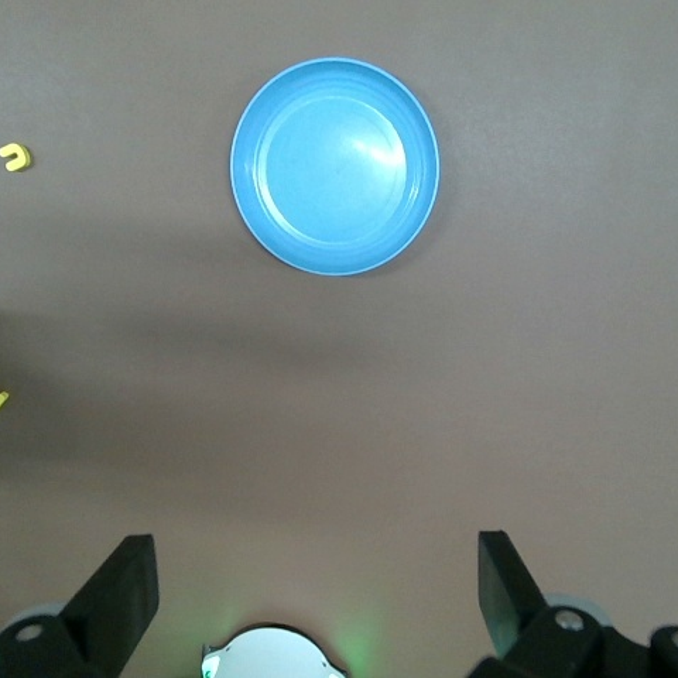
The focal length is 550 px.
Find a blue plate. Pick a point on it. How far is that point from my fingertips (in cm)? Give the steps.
Where the fingertips would meet: pixel (319, 540), depth ≈ 16.4 cm
Blue plate: pixel (334, 144), depth ≈ 52.4 cm
Ahead = object depth - fingertip depth = 52.4 - 16.4 = 36.0 cm
Right of the fingertips ≈ -0.9 cm
Down from the fingertips ≈ -24.8 cm
Total distance = √(ahead² + right² + down²) = √(36.0² + (-0.9)² + (-24.8)²) = 43.7 cm
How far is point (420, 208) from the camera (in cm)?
52.3
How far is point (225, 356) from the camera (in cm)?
59.4
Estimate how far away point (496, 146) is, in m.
0.520
